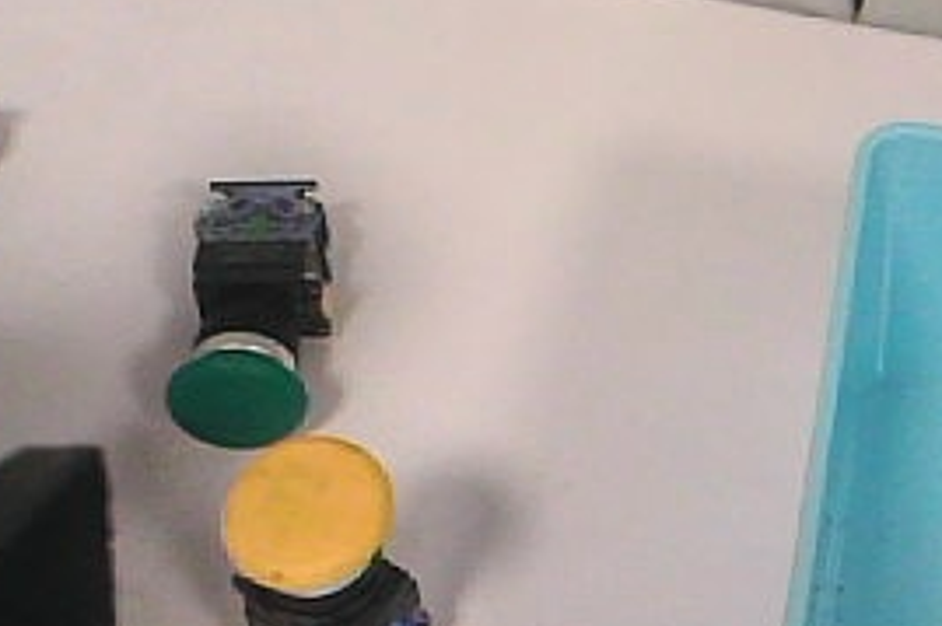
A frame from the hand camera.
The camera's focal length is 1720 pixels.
| camera range to the yellow-capped button near x=313, y=501 | 15 inches |
